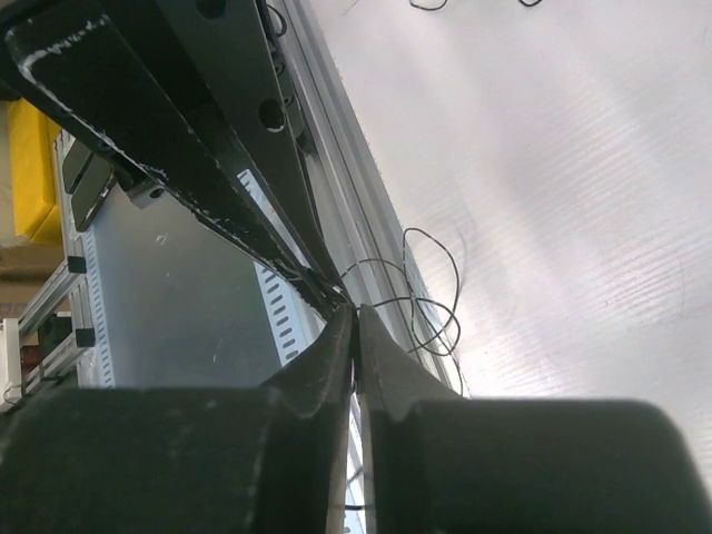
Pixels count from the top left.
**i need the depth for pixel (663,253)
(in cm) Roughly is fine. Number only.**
24

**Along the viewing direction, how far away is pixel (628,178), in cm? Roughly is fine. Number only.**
25

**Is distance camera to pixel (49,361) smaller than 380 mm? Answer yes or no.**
no

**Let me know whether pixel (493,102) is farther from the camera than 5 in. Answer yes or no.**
yes

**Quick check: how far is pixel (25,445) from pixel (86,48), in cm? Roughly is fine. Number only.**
9

